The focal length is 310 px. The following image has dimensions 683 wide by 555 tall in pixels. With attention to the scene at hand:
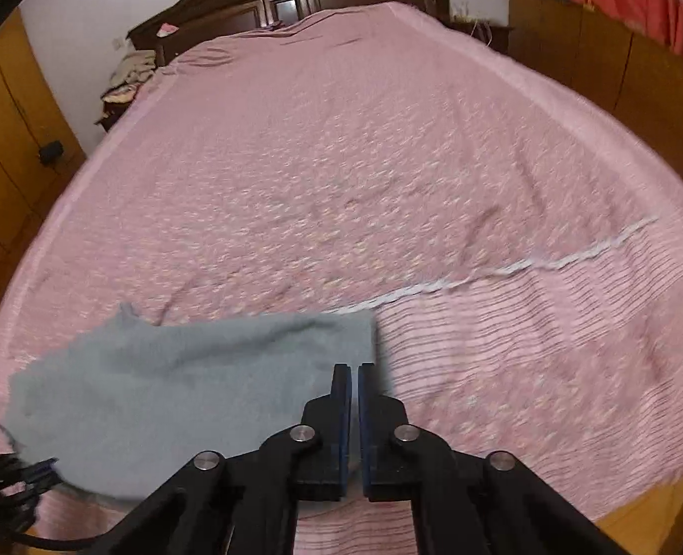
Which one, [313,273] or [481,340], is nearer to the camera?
[481,340]

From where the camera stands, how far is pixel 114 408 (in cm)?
21.9

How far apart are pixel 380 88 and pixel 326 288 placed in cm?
47.1

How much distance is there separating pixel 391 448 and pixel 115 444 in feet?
0.93

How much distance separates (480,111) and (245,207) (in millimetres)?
396

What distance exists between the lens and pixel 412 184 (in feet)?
1.06

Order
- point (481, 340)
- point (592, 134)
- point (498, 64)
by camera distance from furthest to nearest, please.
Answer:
point (498, 64) → point (592, 134) → point (481, 340)

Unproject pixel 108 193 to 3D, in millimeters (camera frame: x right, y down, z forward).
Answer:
(-530, -198, 531)

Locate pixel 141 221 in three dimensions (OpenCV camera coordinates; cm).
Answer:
(-32.1, -9.3, 41.2)

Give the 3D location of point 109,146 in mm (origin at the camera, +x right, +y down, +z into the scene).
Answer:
(-833, -484, 795)

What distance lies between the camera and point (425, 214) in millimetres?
295

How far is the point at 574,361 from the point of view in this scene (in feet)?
0.59

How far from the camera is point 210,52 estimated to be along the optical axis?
3.750ft

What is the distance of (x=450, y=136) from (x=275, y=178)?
243mm

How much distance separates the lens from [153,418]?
214 millimetres

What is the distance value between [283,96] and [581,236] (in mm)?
625

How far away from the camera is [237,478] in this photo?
59 millimetres

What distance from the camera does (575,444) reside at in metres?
0.15

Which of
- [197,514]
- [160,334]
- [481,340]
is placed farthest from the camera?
[160,334]

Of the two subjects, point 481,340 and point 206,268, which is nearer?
point 481,340

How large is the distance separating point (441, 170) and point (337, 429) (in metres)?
0.32

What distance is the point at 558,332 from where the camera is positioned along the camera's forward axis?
0.641ft

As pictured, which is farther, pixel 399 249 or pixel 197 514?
pixel 399 249
